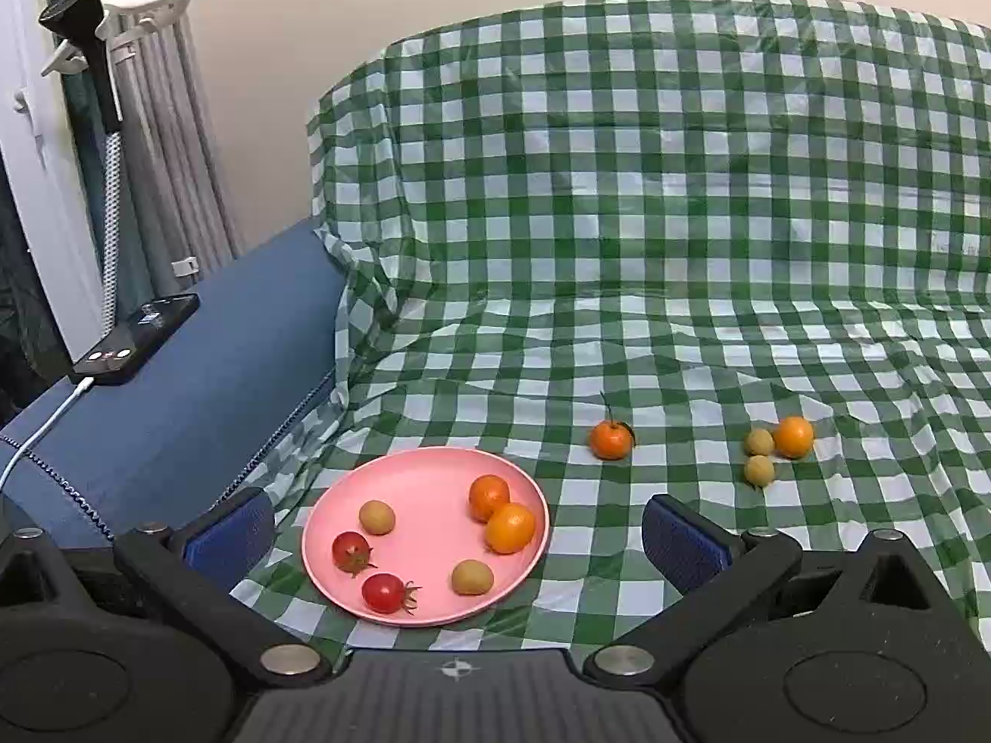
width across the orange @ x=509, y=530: 3.6 cm
